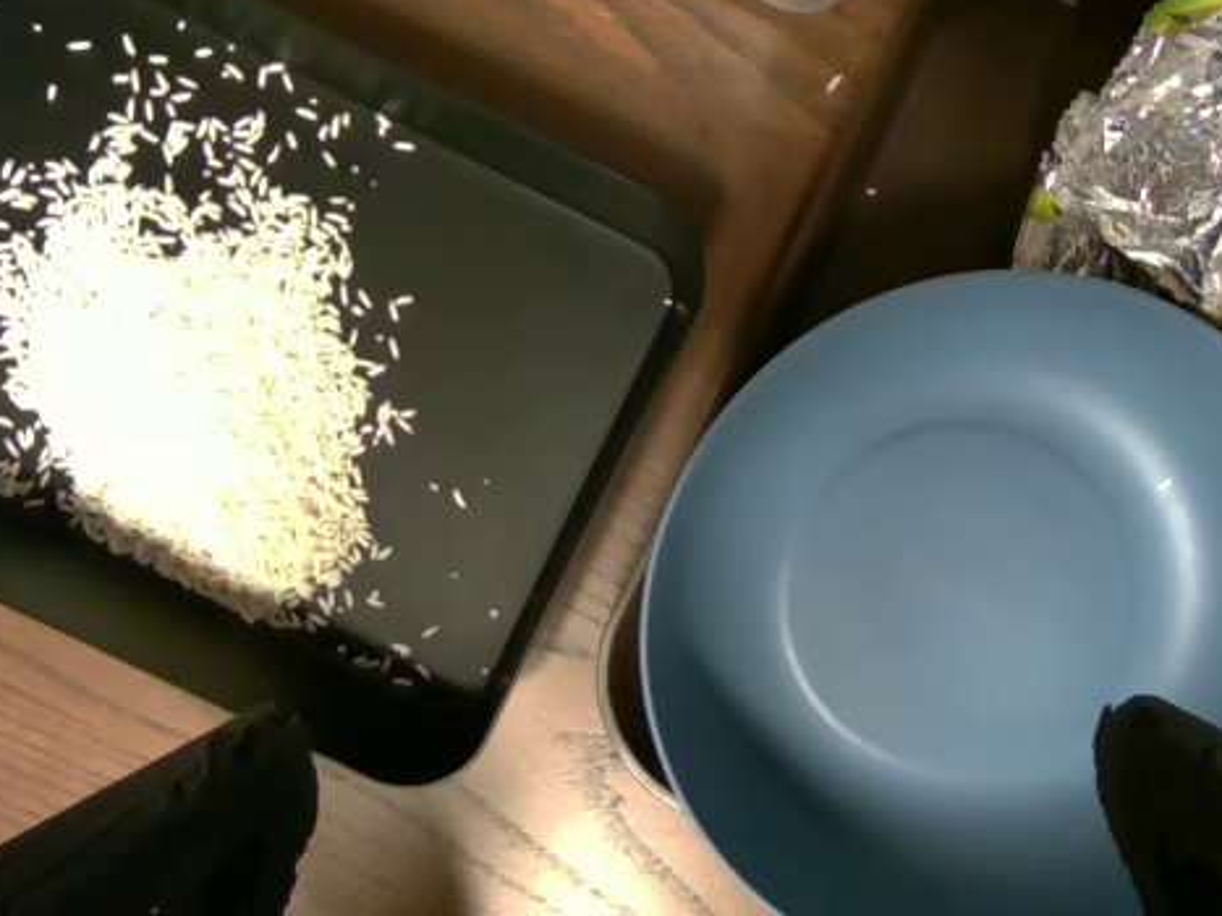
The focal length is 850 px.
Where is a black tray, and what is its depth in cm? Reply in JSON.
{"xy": [540, 252], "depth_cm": 27.1}
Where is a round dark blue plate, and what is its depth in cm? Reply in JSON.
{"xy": [1011, 527], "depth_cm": 27.7}
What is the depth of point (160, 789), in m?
0.07
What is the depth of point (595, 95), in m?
0.27
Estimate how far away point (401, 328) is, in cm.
27.3
